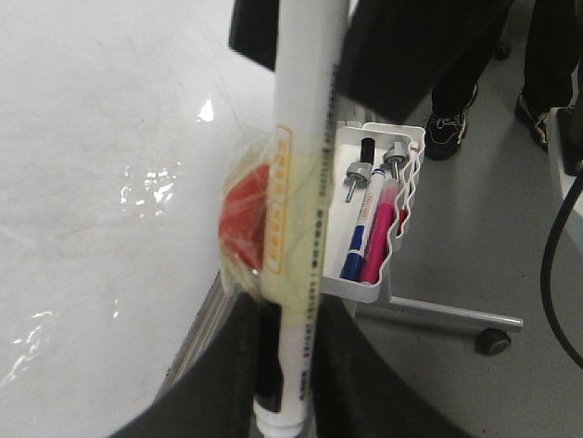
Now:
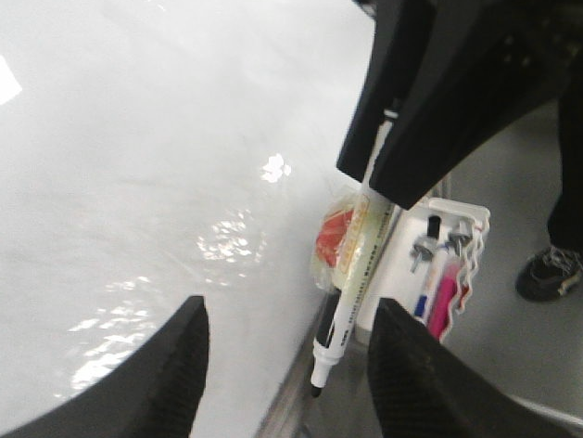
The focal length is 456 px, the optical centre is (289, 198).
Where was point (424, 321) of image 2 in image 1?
[362, 253]
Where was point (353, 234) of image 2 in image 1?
moved
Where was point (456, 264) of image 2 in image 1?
[393, 187]
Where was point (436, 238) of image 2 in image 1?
[370, 162]
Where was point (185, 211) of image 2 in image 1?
[10, 148]
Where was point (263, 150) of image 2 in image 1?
[131, 61]
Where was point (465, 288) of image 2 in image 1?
[404, 211]
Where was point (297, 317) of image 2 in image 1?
[196, 274]
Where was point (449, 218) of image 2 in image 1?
[383, 139]
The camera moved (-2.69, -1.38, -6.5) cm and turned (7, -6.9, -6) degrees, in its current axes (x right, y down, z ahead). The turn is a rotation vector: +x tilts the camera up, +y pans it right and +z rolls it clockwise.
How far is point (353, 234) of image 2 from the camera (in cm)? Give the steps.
Match in image 1: it moved, so can't triangulate
Depth: about 18.7 cm
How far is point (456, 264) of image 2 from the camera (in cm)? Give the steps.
Match in image 1: (393, 187)
Lens distortion: small
Corrected for the turn = (393, 187) rotated by (-7, 6.9, 6) degrees = (451, 258)
Disparity in y = 258 - 264 = -6 px, too small to triangulate
Depth: about 50.5 cm
